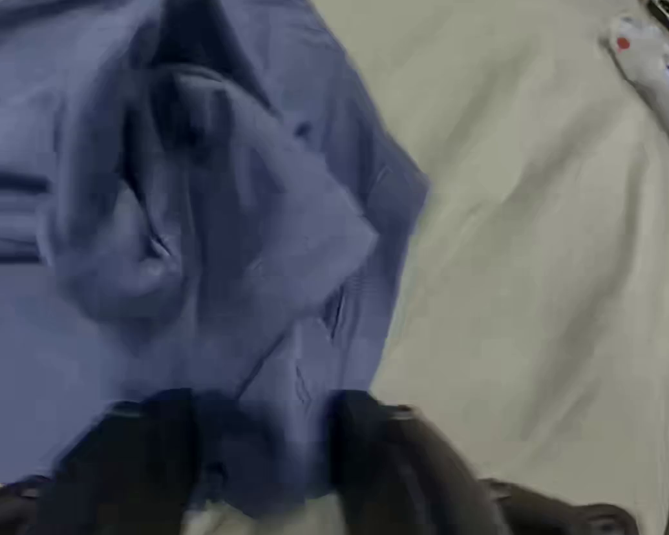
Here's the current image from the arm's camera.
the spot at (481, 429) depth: 11.3 centimeters
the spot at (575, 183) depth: 15.6 centimeters
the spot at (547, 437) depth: 11.5 centimeters
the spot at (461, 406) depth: 11.5 centimeters
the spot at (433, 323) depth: 12.2 centimeters
